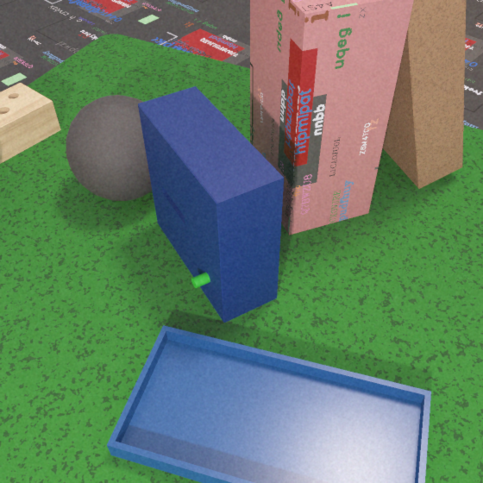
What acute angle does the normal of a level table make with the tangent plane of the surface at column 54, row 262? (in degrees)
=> 90
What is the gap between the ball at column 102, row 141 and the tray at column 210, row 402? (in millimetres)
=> 95
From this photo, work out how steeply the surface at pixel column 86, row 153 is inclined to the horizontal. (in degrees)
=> 62
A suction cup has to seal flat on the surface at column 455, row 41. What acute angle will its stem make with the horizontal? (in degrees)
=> 0
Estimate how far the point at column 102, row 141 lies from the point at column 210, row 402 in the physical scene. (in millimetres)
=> 161
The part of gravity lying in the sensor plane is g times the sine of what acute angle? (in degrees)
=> 43
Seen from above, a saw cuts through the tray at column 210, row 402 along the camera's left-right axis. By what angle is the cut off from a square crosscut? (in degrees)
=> 73
